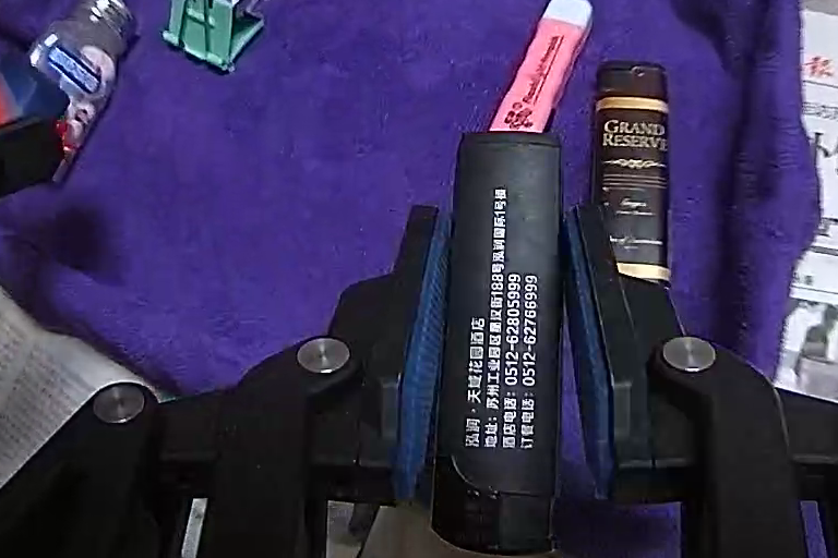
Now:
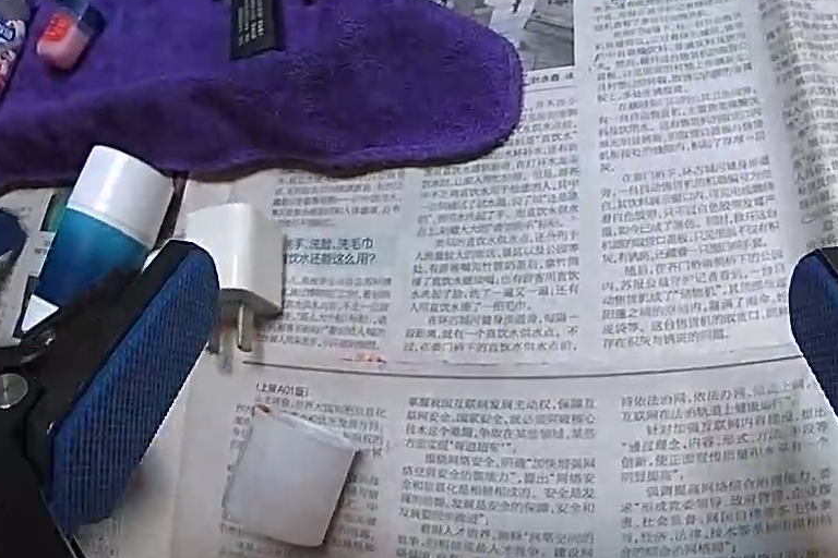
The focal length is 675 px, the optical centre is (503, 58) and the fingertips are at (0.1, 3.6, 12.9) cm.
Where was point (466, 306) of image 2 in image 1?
out of view
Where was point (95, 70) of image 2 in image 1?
[216, 218]
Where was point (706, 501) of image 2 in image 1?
out of view
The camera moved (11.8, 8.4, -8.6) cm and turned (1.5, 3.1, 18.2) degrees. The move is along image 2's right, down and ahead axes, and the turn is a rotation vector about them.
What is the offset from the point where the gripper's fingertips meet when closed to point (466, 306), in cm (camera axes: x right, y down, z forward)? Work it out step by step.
In image 1: out of view, so can't triangulate
Depth by eye ≈ 17.6 cm
Right of the camera ≈ -1.0 cm
Down from the camera ≈ 6.8 cm
From the fingertips = (right, down, depth) − fingertips = (-1.0, 6.8, 17.6) − (0.1, 3.6, 12.9) = (-1.1, 3.2, 4.7) cm
If I closed now, would that point be between the fingertips? no
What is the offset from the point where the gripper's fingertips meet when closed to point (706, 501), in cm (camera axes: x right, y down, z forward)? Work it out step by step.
In image 1: out of view, so can't triangulate
Depth by eye ≈ 12.8 cm
Right of the camera ≈ 4.8 cm
Down from the camera ≈ 10.4 cm
From the fingertips = (right, down, depth) − fingertips = (4.8, 10.4, 12.8) − (0.1, 3.6, 12.9) = (4.7, 6.8, -0.1) cm
If I closed now, would that point be between the fingertips? no
